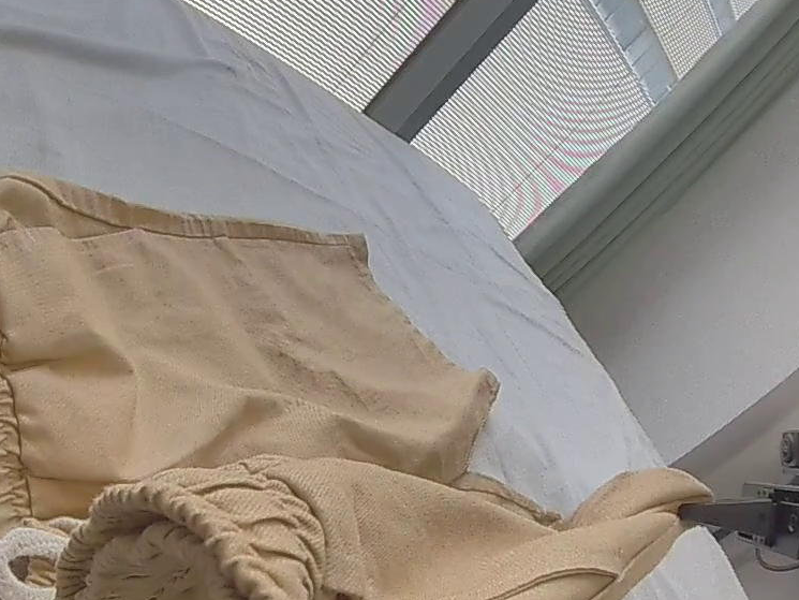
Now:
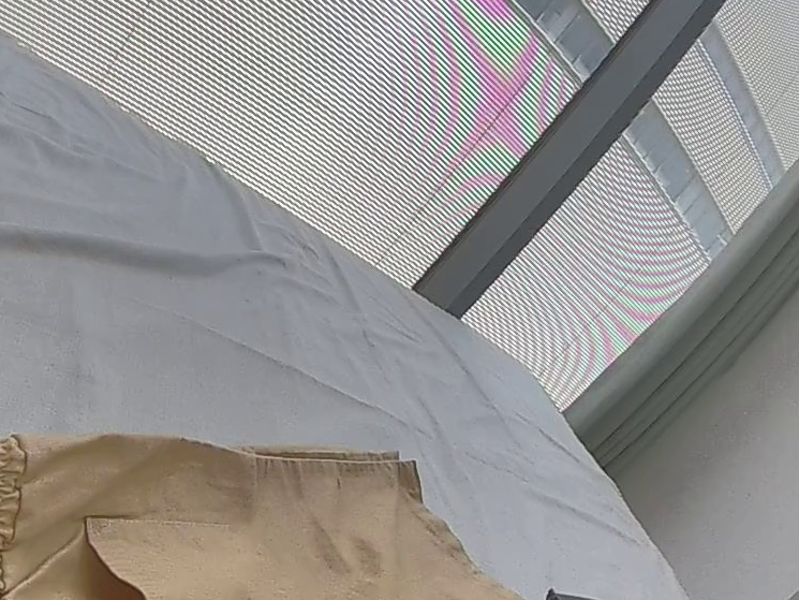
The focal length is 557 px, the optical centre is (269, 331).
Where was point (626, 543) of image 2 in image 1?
[572, 352]
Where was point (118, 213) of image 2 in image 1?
[63, 21]
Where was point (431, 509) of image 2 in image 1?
[390, 293]
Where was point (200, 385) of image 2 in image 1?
[162, 169]
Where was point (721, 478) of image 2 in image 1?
[656, 314]
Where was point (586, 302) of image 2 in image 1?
[529, 136]
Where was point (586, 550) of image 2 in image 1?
[536, 351]
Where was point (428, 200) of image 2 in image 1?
[372, 28]
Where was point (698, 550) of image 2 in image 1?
[635, 380]
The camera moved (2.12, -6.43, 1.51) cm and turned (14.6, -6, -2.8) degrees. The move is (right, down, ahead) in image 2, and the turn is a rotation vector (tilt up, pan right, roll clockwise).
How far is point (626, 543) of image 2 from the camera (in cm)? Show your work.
Same point in image 1: (572, 352)
Lens distortion: too large to triangulate
Depth by eye ≈ 91.5 cm
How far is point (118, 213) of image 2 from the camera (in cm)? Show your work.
Same point in image 1: (63, 21)
Lens distortion: too large to triangulate
Depth by eye ≈ 61.8 cm
